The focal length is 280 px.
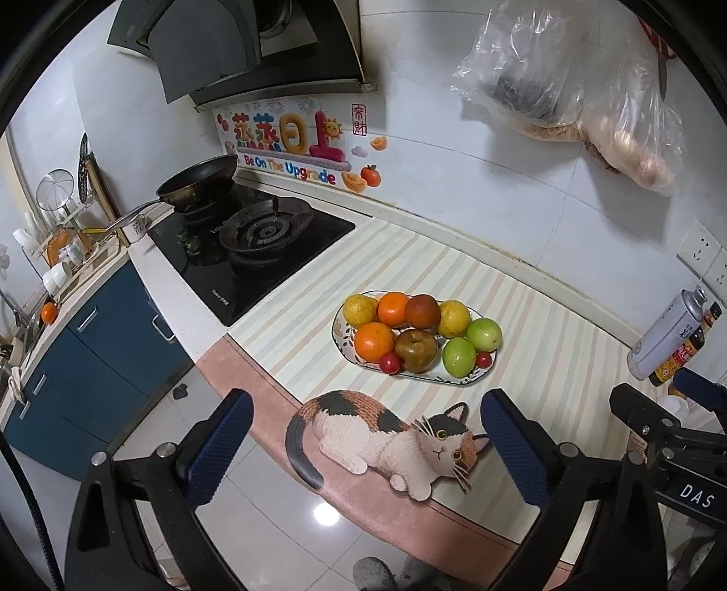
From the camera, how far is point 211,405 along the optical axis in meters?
1.177

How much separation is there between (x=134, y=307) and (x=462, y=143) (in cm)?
126.6

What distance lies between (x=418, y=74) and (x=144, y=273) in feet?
2.885

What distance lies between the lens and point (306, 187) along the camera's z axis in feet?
2.661

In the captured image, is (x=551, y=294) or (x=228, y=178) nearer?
(x=551, y=294)

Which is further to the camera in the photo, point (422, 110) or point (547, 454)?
point (422, 110)

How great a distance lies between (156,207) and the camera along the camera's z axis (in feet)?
2.824

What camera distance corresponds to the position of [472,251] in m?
0.598

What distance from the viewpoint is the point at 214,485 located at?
70 mm

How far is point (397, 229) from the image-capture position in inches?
26.89

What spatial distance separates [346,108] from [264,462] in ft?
4.241

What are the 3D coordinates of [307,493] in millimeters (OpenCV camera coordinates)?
(-236, 749, 937)

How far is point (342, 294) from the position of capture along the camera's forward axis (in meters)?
0.550

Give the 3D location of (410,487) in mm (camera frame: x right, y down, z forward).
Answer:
(62, 244, 322)

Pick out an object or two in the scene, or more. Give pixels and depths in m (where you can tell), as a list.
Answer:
- dark frying pan [200, 180]
- bench [523, 318]: 0.495 m
- gas hob [254, 246]: 0.628 m
- brown pear [415, 350]: 0.386 m

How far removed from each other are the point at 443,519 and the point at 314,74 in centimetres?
80.8

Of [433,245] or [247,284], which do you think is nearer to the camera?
[247,284]

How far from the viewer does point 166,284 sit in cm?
59.9
